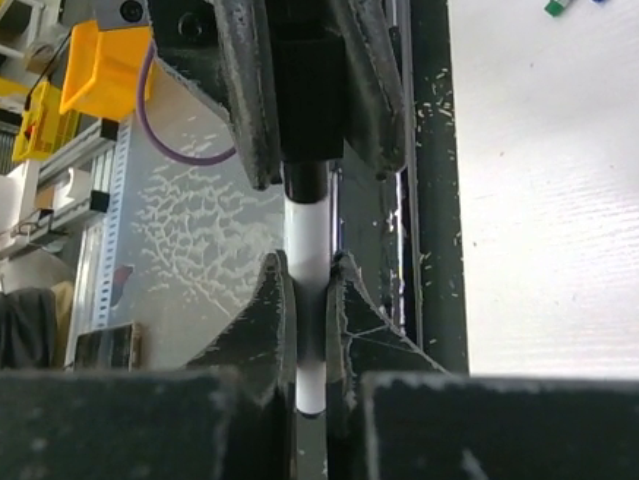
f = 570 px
Guess how far the spot at pixel (163,84) is from the lens. (Unit: cm)
about 73.1 centimetres
Which is further off, the spot at pixel (265,457) or the spot at pixel (613,73)?
the spot at pixel (613,73)
Which is farther from the spot the photo was taken from, the spot at pixel (556,464) or the spot at pixel (458,132)?
the spot at pixel (458,132)
I'd like the distance from the camera to the spot at pixel (339,324). (Unit: cm)
about 9.8 centimetres
What's the z-distance of the spot at pixel (493,299) from the camera? (Unit: cm)
about 34.7 centimetres
How far is it from the spot at pixel (556,464) over to the spot at pixel (265,457)? (Unit: cm)
about 2.6 centimetres
